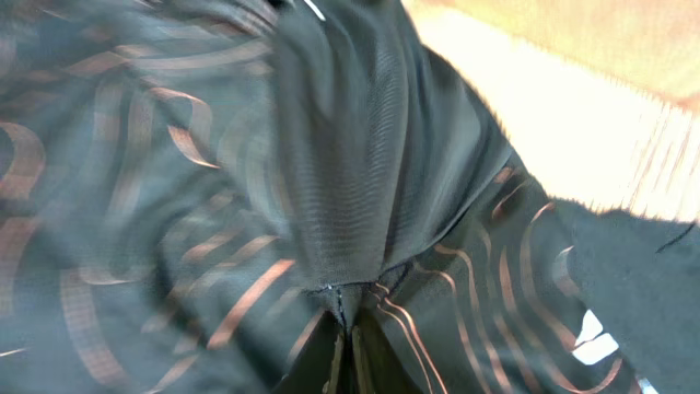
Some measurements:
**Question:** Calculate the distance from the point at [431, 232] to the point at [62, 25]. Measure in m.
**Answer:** 0.219 m

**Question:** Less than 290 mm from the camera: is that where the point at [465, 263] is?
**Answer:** yes

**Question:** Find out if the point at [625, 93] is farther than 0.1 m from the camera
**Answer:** yes

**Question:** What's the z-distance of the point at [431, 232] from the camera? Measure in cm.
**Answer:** 14.8 cm

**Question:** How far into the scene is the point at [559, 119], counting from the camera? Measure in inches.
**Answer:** 7.5 in

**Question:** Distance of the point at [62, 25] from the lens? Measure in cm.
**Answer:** 18.8 cm

